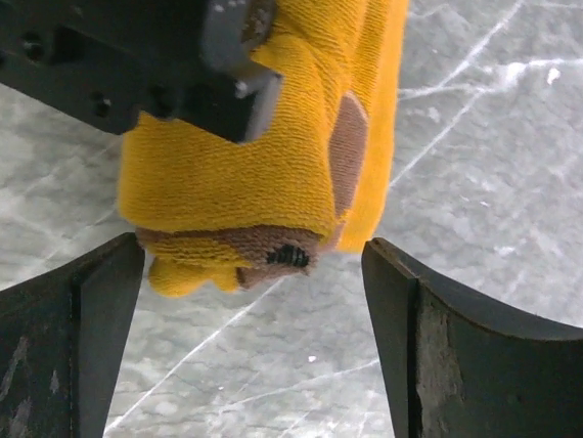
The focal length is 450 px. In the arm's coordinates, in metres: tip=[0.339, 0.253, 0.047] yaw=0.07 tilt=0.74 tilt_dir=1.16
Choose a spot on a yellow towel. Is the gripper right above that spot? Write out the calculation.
Yellow towel: at (238, 210)
Spot straight below the gripper: (252, 246)
Error right in the picture: about -0.011 m
Error up in the picture: about 0.018 m
Picture right, in the arm's axes = (cos(yaw), sin(yaw)) = (cos(0.07), sin(0.07)) = (0.998, 0.070)
Picture up, in the arm's axes = (-sin(yaw), cos(yaw)) = (-0.070, 0.998)
Move = error right * picture right + error up * picture up = -0.011 * (0.998, 0.070) + 0.018 * (-0.070, 0.998) = (-0.012, 0.017) m
Target = tip + move = (0.339, 0.253) + (-0.012, 0.017) = (0.327, 0.270) m
Distance to move = sqrt((-0.012)^2 + 0.017^2) = 0.021 m
Lined up (within 0.02 m)? 0.021 >= 0.02, so no
